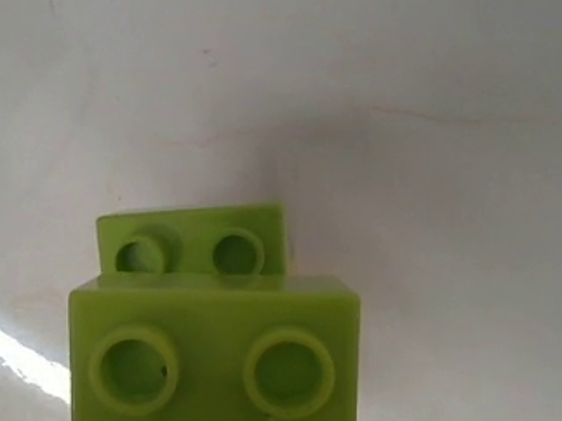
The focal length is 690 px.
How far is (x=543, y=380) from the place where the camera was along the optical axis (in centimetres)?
16.9

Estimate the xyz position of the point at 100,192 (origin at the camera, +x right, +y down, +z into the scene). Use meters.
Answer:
(-0.046, -0.005, 0.170)

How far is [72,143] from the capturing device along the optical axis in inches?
6.68

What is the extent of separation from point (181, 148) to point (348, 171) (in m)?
0.041

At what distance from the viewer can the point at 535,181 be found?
166 millimetres

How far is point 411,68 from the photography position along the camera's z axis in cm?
16.6

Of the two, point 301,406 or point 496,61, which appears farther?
point 496,61

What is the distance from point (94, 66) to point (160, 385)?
114mm

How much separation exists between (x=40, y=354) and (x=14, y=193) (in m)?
0.043

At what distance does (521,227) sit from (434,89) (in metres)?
0.038

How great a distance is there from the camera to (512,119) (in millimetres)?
166

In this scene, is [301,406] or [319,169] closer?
[301,406]

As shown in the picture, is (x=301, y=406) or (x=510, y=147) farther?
(x=510, y=147)

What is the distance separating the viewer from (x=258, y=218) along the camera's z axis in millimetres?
92

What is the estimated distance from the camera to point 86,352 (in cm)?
7.3

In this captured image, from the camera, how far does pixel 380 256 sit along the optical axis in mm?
169

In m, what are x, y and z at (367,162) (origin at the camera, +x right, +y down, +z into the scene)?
(0.020, -0.011, 0.167)

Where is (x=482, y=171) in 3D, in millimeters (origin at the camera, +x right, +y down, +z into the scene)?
(46, -9, 167)

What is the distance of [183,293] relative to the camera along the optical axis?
7.4 centimetres

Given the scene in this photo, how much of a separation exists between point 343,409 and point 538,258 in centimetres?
10.7

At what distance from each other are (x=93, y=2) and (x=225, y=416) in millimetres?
125
